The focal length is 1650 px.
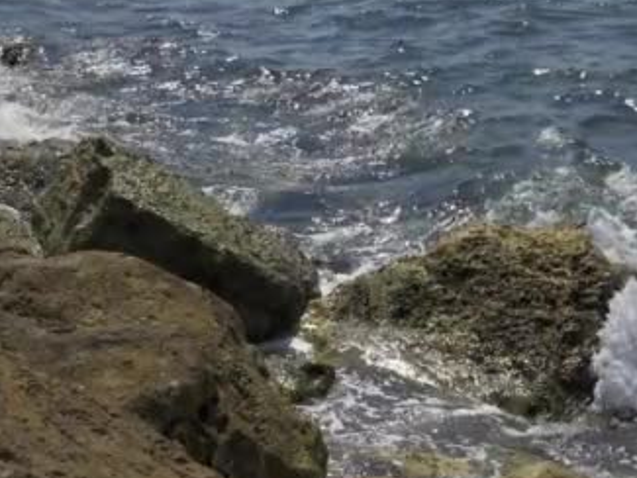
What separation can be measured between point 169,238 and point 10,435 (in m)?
5.79

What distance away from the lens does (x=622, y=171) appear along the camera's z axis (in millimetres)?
15715

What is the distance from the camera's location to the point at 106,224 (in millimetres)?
10791

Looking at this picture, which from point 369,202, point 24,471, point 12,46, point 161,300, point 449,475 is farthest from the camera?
point 12,46

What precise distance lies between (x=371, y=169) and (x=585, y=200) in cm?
231

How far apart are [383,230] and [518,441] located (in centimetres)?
435

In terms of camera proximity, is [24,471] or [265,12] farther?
[265,12]

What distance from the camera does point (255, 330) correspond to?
11334 millimetres

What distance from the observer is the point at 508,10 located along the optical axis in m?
21.5

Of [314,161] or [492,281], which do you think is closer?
[492,281]

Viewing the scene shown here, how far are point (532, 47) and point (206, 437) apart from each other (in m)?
13.6

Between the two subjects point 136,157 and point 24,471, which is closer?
point 24,471

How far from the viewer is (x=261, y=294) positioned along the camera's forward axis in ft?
36.8

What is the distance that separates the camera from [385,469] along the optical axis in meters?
9.90

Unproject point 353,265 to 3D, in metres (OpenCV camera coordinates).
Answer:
(0.29, 0.22, 13.69)

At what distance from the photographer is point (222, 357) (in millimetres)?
7404

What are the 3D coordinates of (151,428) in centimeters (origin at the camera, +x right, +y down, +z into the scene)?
(-64, 73, 633)

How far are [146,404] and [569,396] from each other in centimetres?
524

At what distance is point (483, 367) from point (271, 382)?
3.65m

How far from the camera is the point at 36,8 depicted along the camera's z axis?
2299 centimetres

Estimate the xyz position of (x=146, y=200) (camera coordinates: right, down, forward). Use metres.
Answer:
(-1.14, -0.25, 10.88)

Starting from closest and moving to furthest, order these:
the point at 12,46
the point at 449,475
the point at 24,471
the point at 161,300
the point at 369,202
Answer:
the point at 24,471
the point at 161,300
the point at 449,475
the point at 369,202
the point at 12,46

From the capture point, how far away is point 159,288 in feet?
25.4
